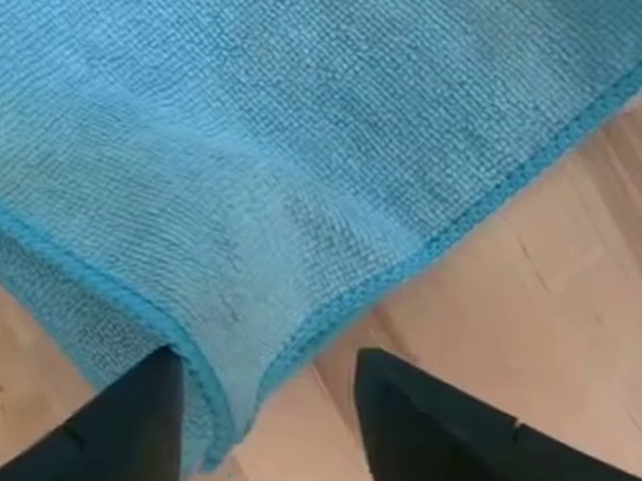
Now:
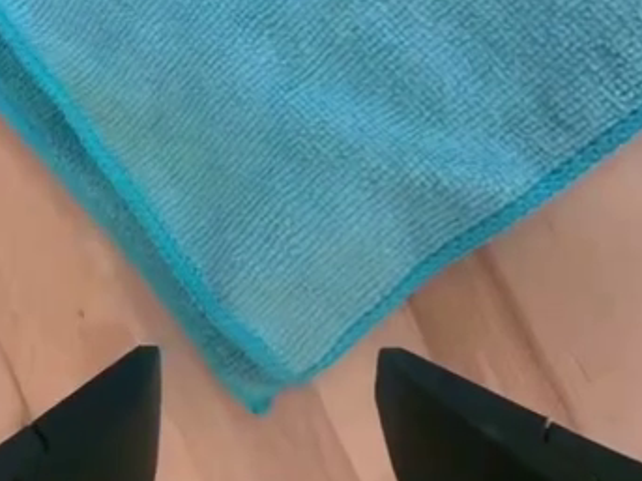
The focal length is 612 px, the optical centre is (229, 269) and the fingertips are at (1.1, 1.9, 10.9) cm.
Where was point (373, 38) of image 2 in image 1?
[265, 119]
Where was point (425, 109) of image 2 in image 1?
[316, 183]
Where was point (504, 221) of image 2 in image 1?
[395, 279]
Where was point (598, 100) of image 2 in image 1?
[466, 175]
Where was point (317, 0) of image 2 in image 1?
[211, 82]
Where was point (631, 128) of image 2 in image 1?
[496, 200]
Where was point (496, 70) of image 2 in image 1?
[378, 148]
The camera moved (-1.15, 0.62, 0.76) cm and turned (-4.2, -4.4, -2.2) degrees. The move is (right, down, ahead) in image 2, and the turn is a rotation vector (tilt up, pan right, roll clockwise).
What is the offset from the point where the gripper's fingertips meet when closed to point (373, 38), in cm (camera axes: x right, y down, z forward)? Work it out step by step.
Match in image 1: (265, 119)
Lens distortion: small
Without the rotation = (265, 119) rotated by (4.2, 4.4, 2.2) degrees = (321, 72)
Shift in x = 321 - 373 = -52 px
Pixels from centre = 321 - 229 = 92 px
Depth = (focal length * move right - pixels from centre * move ahead) / shift = (612 * (-1.15) - 92 * 0.76) / (-52) = (-703.8 - 69.92) / (-52) = -773.72 / (-52) = 14.9 cm
Right of the camera = (x - centre x) * depth / focal length = (373 - 229) * 14.9 / 612 = 3.5 cm
Down from the camera = (y - centre y) * depth / focal length = (38 - 269) * 14.9 / 612 = -5.6 cm
Offset = (right, down, depth) - fingertips = (3.5, -5.6, 14.9) - (1.1, 1.9, 10.9) = (2.4, -7.5, 4.0) cm
Between the fingers? no
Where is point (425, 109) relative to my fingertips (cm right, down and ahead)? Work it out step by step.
Match in image 1: (316, 183)
Lens distortion: small
Without the rotation = (316, 183) rotated by (4.2, 4.4, 2.2) degrees = (370, 140)
Shift in x = 370 - 425 = -55 px
Pixels from centre = 370 - 229 = 141 px
Depth = (focal length * move right - pixels from centre * move ahead) / shift = (612 * (-1.15) - 141 * 0.76) / (-55) = (-703.8 - 107.16) / (-55) = -810.96 / (-55) = 14.7 cm
Right of the camera = (x - centre x) * depth / focal length = (425 - 229) * 14.7 / 612 = 4.7 cm
Down from the camera = (y - centre y) * depth / focal length = (109 - 269) * 14.7 / 612 = -3.8 cm
Offset = (right, down, depth) - fingertips = (4.7, -3.8, 14.7) - (1.1, 1.9, 10.9) = (3.6, -5.7, 3.8) cm
Between the fingers? no
